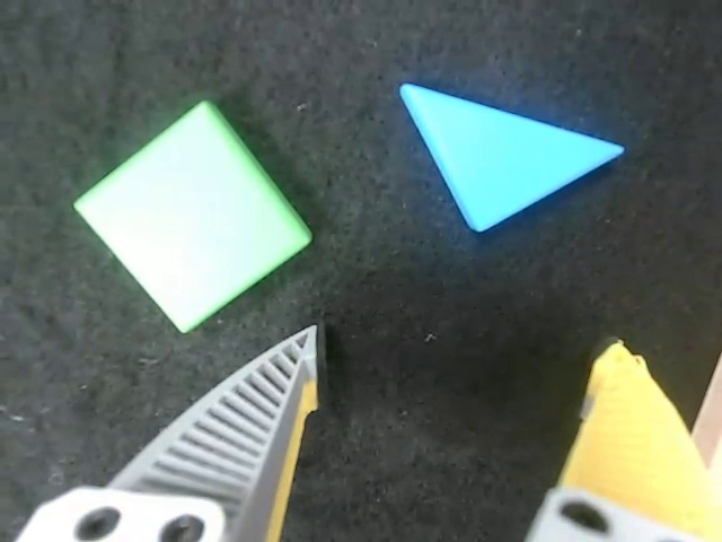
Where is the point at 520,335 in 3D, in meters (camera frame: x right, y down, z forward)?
(0.041, 0.017, 0.124)

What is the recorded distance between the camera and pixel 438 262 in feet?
0.392

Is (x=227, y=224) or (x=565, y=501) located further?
(x=227, y=224)

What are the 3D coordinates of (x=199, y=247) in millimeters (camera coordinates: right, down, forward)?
(-31, -3, 107)

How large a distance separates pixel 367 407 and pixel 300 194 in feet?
0.179

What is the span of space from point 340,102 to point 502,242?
0.048m

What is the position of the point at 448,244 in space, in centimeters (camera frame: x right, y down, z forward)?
(2.3, -0.5, 11.8)

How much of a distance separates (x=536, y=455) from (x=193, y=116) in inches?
4.51

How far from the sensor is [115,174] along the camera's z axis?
0.104 m

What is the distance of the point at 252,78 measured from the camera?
109mm

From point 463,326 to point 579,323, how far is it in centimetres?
2.8

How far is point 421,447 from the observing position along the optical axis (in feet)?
0.427

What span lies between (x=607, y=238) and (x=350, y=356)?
0.216ft

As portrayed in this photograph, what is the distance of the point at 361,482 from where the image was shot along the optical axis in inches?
5.21

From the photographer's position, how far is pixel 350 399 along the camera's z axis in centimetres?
12.7

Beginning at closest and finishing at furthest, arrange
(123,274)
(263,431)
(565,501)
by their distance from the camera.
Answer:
1. (565,501)
2. (263,431)
3. (123,274)

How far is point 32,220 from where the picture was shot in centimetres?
11.5

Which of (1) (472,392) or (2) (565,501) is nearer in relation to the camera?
(2) (565,501)

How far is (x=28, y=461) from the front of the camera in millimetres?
129

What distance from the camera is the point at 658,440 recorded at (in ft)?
0.289

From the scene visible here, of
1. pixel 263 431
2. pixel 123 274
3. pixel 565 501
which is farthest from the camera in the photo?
pixel 123 274

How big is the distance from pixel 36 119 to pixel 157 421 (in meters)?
0.074
